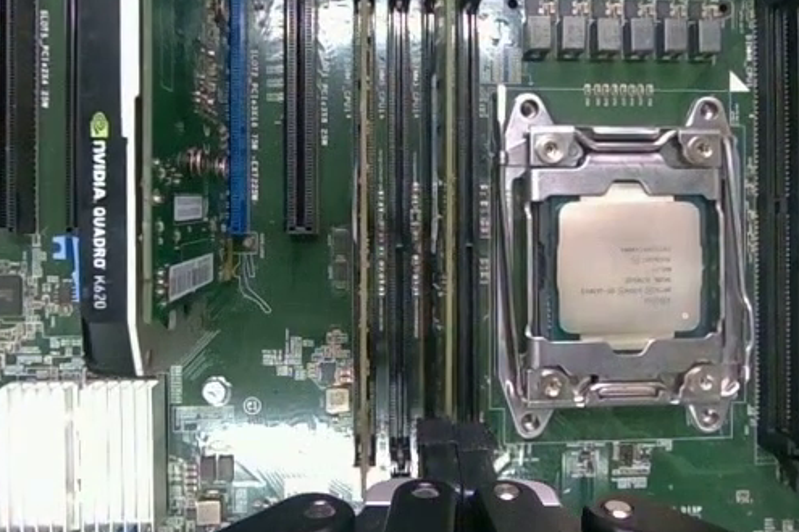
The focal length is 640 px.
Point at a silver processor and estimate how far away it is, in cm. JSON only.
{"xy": [627, 271], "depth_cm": 18.7}
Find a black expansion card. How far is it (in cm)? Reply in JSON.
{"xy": [107, 133], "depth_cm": 11.8}
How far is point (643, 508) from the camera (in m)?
0.103
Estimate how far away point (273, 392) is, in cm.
18.8
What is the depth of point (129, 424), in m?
0.177
